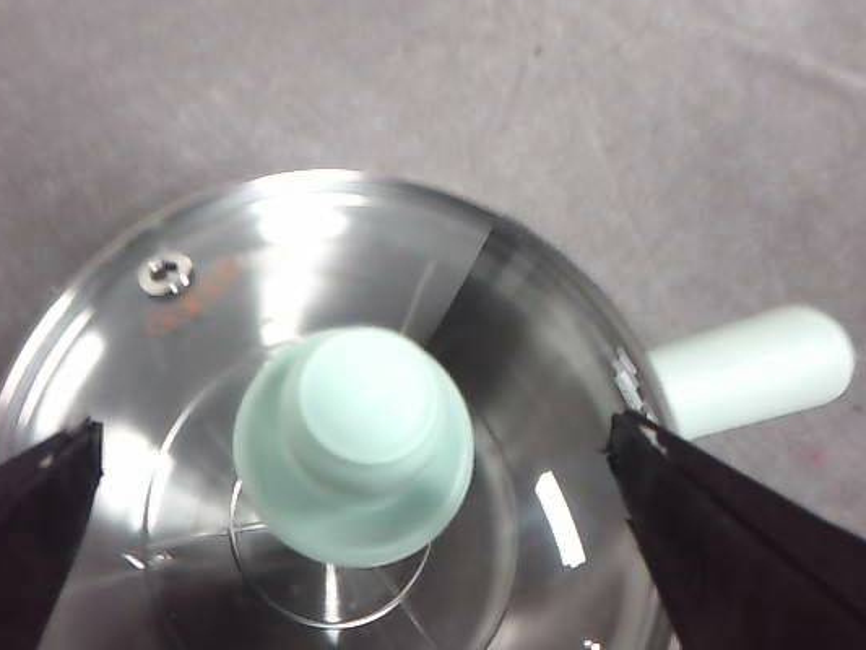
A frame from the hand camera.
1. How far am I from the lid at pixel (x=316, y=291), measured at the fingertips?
84 mm
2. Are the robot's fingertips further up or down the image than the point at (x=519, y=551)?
up
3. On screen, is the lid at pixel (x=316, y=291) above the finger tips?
yes
